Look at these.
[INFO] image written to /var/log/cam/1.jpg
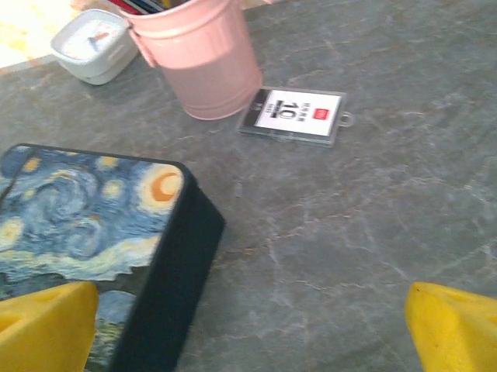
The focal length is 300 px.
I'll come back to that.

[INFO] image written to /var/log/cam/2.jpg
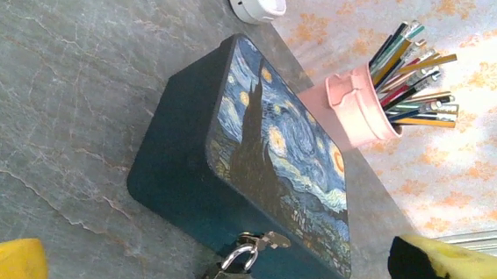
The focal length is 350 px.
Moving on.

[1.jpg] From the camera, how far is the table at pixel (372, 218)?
217 mm or so.
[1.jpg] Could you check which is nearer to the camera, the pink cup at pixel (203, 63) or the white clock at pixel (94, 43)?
The pink cup is closest.
